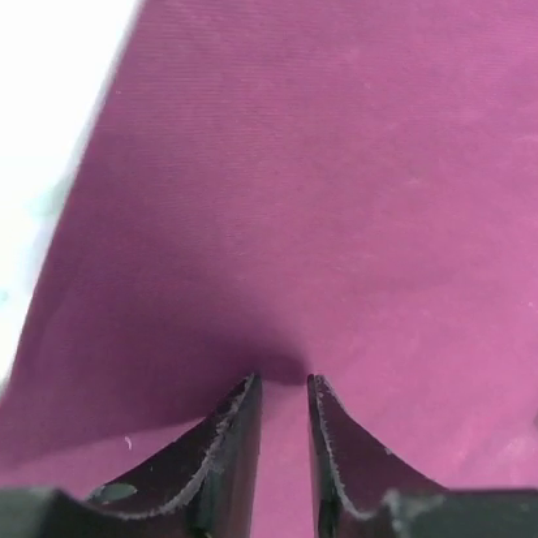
**How far does the purple cloth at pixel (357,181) sit to either side of the jaws? (Unit: mm)**
19 to the right

**What's the remaining forward stroke to the purple cloth? (Unit: mm)**
23

